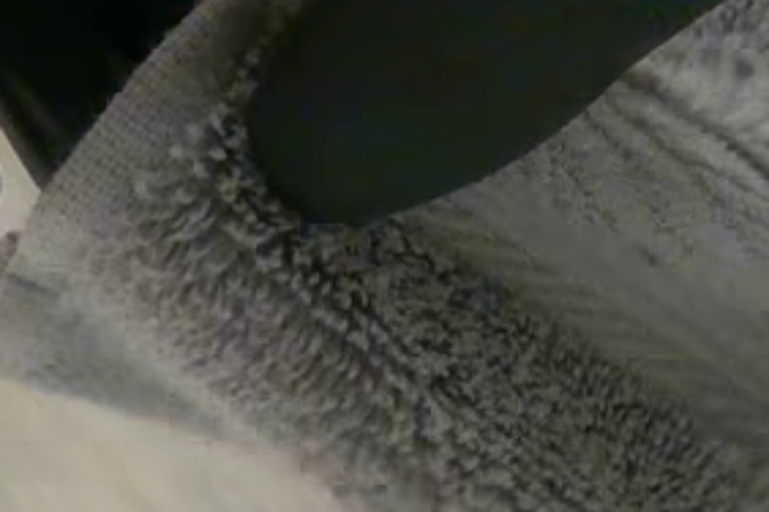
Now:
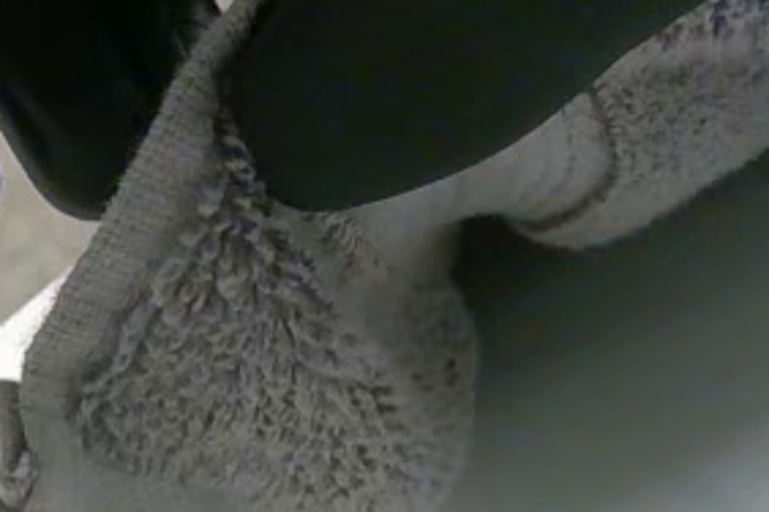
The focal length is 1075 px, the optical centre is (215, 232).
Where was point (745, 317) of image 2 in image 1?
out of view
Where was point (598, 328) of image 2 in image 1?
out of view
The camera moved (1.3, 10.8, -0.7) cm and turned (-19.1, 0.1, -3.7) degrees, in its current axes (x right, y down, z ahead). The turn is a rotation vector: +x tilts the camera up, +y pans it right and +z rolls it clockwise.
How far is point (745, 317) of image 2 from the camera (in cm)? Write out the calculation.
In image 1: out of view, so can't triangulate
Estimated depth ≈ 25.8 cm
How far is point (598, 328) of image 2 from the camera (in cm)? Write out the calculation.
In image 1: out of view, so can't triangulate
Estimated depth ≈ 28.9 cm
